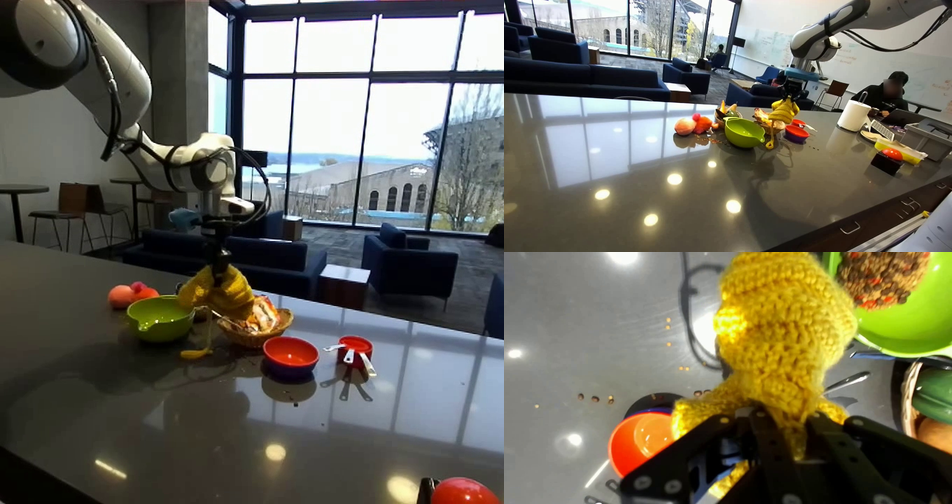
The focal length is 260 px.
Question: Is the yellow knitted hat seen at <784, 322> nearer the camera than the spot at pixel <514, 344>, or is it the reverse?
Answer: The yellow knitted hat seen at <784, 322>.

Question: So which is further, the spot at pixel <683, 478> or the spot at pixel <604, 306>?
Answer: The spot at pixel <604, 306>.

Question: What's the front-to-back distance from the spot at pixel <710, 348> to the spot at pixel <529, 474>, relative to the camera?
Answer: 8.9 cm.

